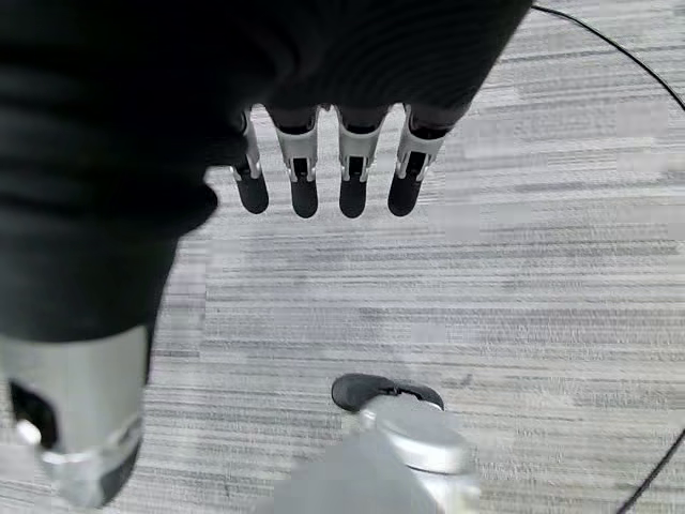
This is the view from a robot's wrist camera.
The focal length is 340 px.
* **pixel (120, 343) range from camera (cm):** 6.9
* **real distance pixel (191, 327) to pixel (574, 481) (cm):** 68.3
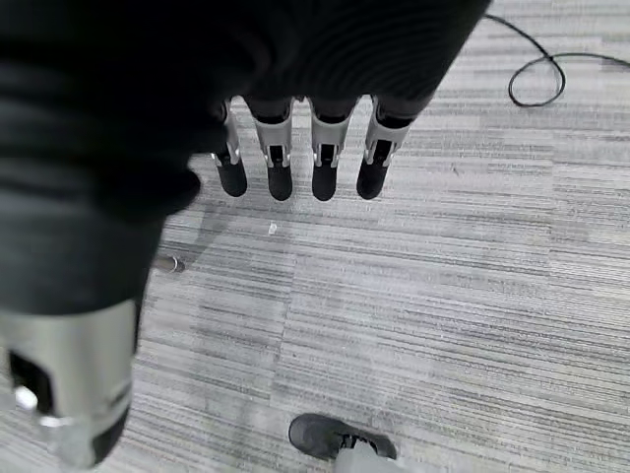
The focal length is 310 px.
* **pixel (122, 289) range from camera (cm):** 6.7
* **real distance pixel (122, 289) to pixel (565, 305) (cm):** 66.9
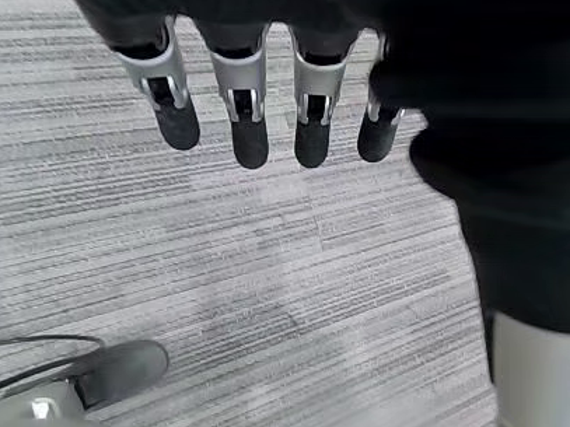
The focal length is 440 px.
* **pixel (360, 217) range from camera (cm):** 67.9
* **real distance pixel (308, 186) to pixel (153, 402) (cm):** 35.9
